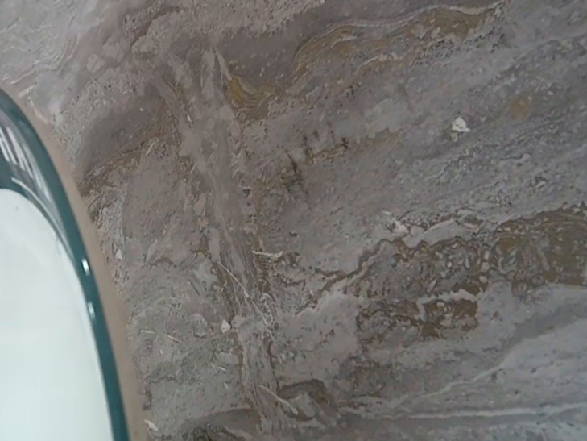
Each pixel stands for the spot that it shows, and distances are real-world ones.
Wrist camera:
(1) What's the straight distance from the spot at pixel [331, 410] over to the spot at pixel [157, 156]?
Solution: Best guess: 6.4 inches.
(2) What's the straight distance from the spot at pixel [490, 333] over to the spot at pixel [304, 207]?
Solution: Best guess: 3.6 inches.
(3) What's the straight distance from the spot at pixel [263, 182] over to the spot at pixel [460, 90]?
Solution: Best guess: 3.8 inches.
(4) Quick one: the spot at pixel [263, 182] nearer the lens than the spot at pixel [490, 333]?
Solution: no
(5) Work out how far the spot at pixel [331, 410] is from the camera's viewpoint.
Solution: 10.6 inches from the camera.
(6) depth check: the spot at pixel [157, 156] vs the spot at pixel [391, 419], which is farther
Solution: The spot at pixel [157, 156] is the more distant one.
